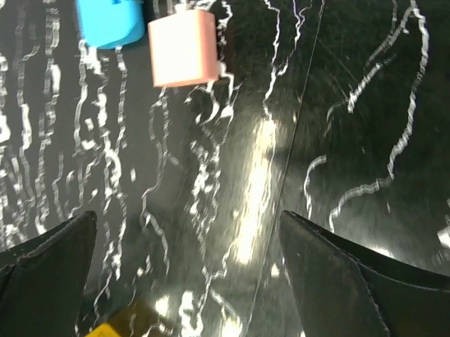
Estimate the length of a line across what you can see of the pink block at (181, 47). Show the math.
True size ≈ 4.5 cm
Endpoints: (150, 51), (216, 44)
Size in pixels = √((216 − 150)² + (51 − 44)²) = 66 px
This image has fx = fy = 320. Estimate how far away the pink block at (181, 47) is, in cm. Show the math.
Depth = focal length × true size / size in pixels = 320 × 4.5 / 66 = 21.8 cm
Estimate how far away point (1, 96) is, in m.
0.385
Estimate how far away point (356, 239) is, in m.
0.194
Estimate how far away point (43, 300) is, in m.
0.098
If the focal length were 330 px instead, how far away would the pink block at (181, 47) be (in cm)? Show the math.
Depth = focal length × true size / size in pixels = 330 × 4.5 / 66 = 22.5 cm
